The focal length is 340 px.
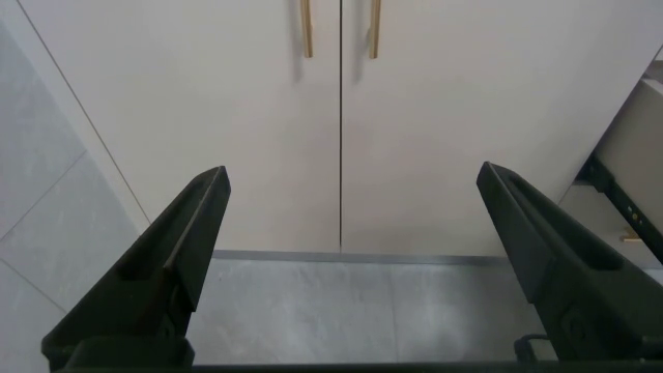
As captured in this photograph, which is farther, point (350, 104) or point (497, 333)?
point (497, 333)

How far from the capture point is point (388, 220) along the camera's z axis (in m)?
0.696

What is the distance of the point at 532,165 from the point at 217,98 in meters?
0.534

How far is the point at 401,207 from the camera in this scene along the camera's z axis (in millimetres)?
668

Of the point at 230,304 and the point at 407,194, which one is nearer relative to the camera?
the point at 407,194

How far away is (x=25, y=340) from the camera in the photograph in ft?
1.518

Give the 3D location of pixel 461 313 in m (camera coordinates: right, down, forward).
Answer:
(0.317, 0.294, 0.802)

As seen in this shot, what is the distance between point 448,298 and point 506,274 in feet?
0.598

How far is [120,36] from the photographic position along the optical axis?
0.433 metres

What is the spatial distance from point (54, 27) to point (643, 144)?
815 millimetres

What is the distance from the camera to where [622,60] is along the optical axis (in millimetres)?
446

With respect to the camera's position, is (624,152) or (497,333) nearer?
(624,152)

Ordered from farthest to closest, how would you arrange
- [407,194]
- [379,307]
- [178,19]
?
[379,307] → [407,194] → [178,19]

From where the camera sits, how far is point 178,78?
1.558ft

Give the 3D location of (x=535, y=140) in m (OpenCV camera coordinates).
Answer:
(0.334, -0.082, 0.541)

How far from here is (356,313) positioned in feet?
2.649

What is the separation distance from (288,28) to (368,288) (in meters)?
0.641

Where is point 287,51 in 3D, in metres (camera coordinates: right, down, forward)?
(-0.055, -0.185, 0.446)

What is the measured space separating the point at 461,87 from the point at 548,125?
16.6cm

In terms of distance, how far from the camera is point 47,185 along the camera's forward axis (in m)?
0.495

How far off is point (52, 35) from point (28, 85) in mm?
84

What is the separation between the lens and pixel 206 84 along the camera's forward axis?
48.1 cm

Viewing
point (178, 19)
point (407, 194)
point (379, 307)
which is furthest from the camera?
point (379, 307)
